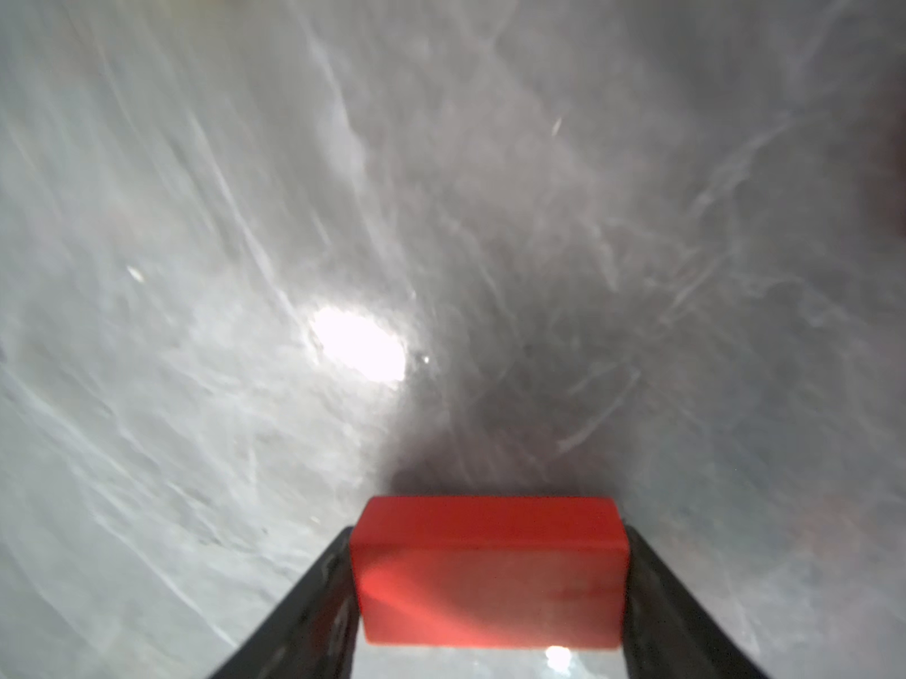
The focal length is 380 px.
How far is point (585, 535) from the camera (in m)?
0.083
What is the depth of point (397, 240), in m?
0.086
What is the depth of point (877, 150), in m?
0.073
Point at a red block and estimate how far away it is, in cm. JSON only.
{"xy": [473, 571], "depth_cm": 8.4}
